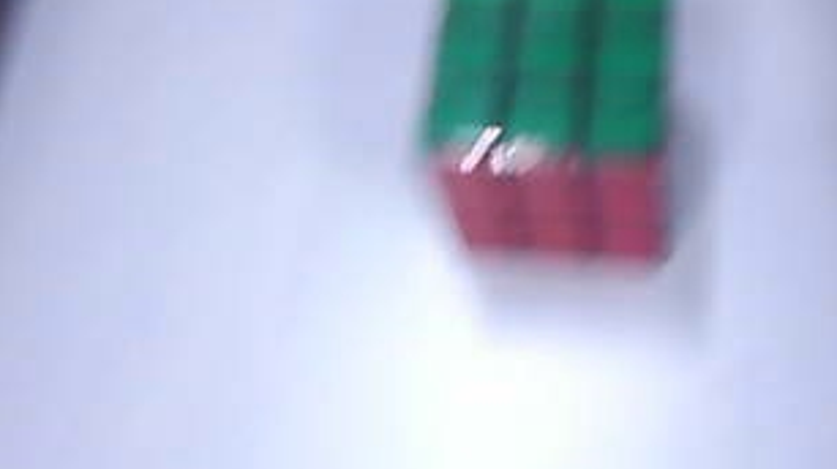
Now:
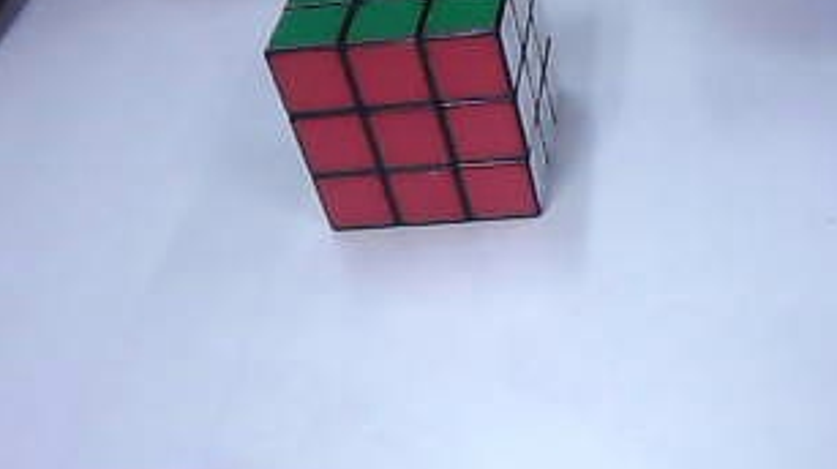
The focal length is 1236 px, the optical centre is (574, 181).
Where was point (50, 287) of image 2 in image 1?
[178, 288]
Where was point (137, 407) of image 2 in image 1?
[290, 456]
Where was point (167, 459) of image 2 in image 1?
out of view
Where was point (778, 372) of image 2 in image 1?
out of view
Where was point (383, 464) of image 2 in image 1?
out of view
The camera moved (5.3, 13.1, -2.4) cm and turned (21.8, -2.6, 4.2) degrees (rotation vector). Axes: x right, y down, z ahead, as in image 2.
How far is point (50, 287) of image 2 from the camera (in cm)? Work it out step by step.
Match in image 1: (178, 288)
Lens distortion: small
Without the rotation = (178, 288) rotated by (-21.8, 2.6, -4.2) degrees = (225, 830)
Parallax in y = 830 - 287 = 543 px
Pixels from centre = 830 - 181 = 649 px
Depth = (focal length · move down - pixels from centre · move ahead) / parallax = (1236 · 13.1 - 649 · (-2.4)) / 543 = (16191.6 - (-1557.6)) / 543 = 17749.2 / 543 = 32.7 cm
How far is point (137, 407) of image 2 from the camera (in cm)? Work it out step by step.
Match in image 1: (290, 456)
Lens distortion: small
Without the rotation = (290, 456) rotated by (-21.8, 2.6, -4.2) degrees = (346, 1043)
Parallax in y = 1043 - 407 = 636 px
Pixels from centre = 1043 - 181 = 862 px
Depth = (focal length · move down - pixels from centre · move ahead) / parallax = (1236 · 13.1 - 862 · (-2.4)) / 636 = (16191.6 - (-2068.8)) / 636 = 18260.4 / 636 = 28.7 cm
